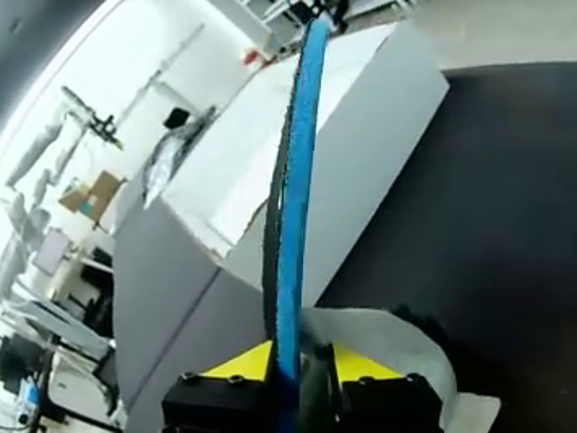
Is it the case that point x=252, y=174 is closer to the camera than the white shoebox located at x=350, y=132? no
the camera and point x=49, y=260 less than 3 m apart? no
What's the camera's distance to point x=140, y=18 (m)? roughly 3.898 m
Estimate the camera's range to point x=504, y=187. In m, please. roughly 0.219 m
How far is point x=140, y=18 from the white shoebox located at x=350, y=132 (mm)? roughly 4985 mm
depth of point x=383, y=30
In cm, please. roughly 31.4 cm
